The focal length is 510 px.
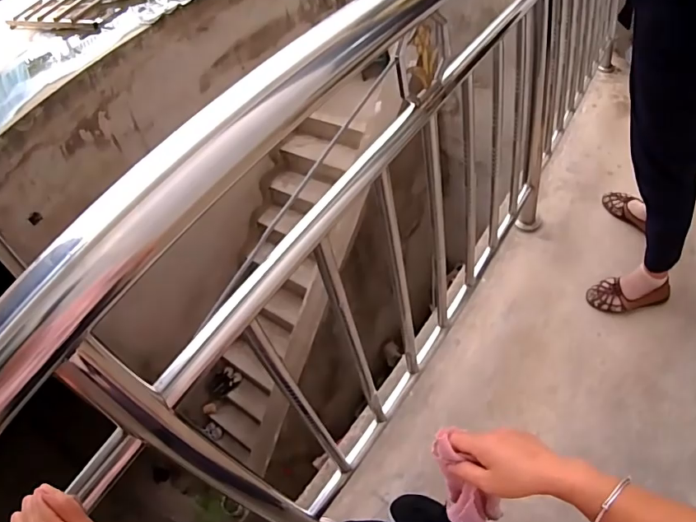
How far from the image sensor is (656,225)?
3.404 ft

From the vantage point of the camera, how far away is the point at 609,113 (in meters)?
1.762

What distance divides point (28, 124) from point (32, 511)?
2.623m

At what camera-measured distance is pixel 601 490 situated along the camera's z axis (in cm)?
38.4

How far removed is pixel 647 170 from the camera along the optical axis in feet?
3.101

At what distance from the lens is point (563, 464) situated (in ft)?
1.375

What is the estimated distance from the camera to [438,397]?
1.176 metres

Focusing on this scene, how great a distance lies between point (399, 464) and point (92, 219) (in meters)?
0.939

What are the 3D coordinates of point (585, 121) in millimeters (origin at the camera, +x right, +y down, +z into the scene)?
(920, -534, 1767)

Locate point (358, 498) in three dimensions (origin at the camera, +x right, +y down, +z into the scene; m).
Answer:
(0.020, 0.526, 1.039)

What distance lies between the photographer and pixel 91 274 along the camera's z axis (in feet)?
0.994

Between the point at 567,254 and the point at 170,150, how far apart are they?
4.119 feet

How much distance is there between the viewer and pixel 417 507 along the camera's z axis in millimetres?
929

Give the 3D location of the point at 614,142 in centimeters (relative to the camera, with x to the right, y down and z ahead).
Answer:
(98.1, -42.7, 165.4)

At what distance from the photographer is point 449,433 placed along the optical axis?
50.5cm
